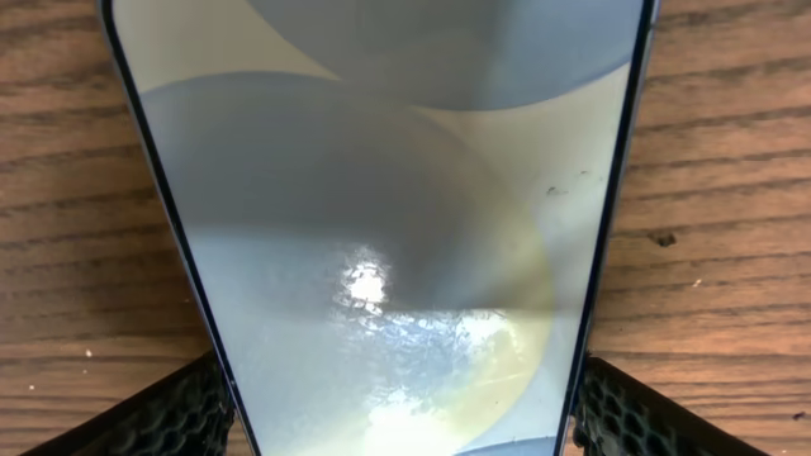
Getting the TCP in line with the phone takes 0.2 centimetres left and 5.6 centimetres up.
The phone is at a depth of 6.7 centimetres.
